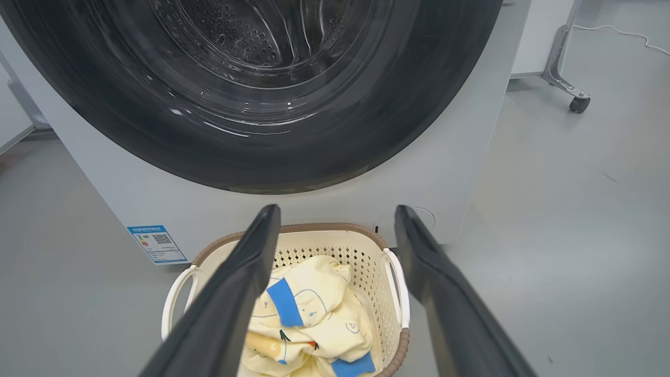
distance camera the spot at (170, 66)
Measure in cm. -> The depth is 34.0 cm.
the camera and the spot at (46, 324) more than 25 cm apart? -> Yes.
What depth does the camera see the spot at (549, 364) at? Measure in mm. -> Its depth is about 432 mm.
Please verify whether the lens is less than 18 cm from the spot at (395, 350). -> No.
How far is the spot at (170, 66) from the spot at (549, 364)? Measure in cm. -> About 64.5 cm, straight-line.
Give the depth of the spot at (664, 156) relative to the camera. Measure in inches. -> Close to 29.6 in.
